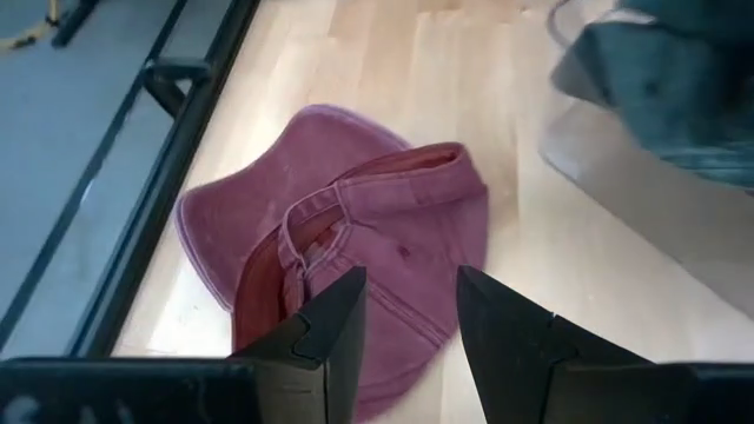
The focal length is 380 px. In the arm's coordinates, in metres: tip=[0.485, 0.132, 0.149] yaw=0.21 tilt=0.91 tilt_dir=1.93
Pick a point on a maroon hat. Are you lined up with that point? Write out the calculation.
Maroon hat: pixel (391, 218)
Where the gripper would land if it went straight down: (442, 371)
Offset right in the image ≈ -0.028 m
Offset up in the image ≈ 0.100 m
Image right, in the arm's axes = (cos(yaw), sin(yaw)) = (cos(0.21), sin(0.21)) = (0.978, 0.208)
Image up, in the arm's axes = (-sin(yaw), cos(yaw)) = (-0.208, 0.978)
Move = offset right × image right + offset up × image up = -0.028 × (0.978, 0.208) + 0.100 × (-0.208, 0.978) = (-0.048, 0.092) m
Goal = tip + move = (0.485, 0.132) + (-0.048, 0.092) = (0.437, 0.224) m
Length of the move = √((-0.048)² + 0.092²) = 0.104 m
Lined up (within 0.02 m)? 0.104 ≥ 0.02, so no
